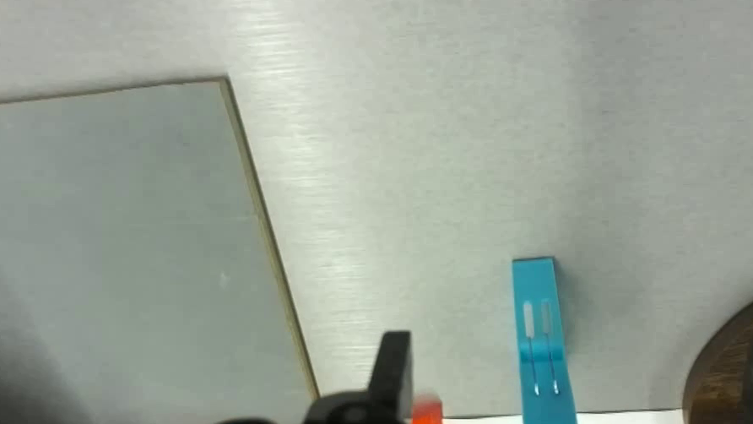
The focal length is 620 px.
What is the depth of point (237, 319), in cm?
35.4
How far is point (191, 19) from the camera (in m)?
0.281
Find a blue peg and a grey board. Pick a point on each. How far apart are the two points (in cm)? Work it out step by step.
Blue peg: at (544, 377), depth ≈ 28.4 cm
Grey board: at (99, 236), depth ≈ 34.0 cm
Difference in the image plane ≈ 24.6 cm
Depth difference = 34.0 − 28.4 = 5.6 cm
Distance = √(difference in the image plane² + depth difference²) = √(24.6² + 5.6²) = 25.2 cm
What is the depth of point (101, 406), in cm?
40.0
